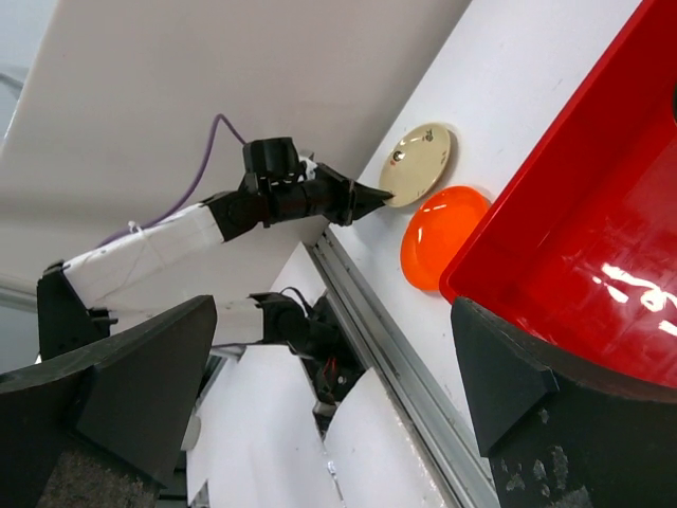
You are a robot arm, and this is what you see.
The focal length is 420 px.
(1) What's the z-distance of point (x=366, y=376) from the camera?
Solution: 0.588 m, roughly.
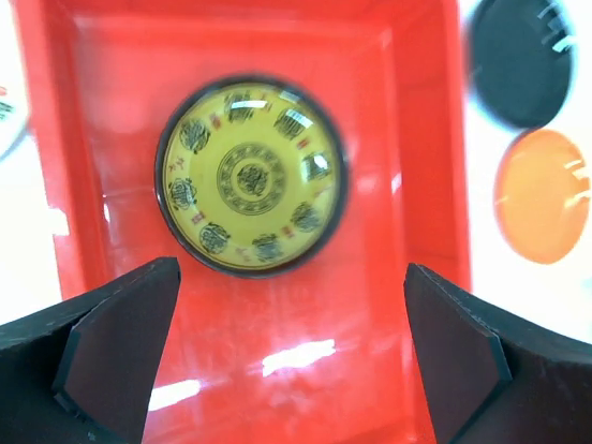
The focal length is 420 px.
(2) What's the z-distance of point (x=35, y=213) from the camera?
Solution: 0.294 m, roughly.
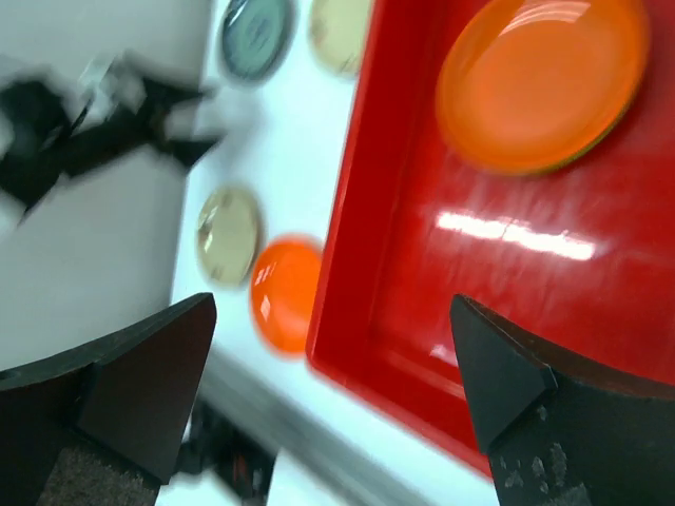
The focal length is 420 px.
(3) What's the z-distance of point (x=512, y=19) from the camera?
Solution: 0.340 m, roughly.
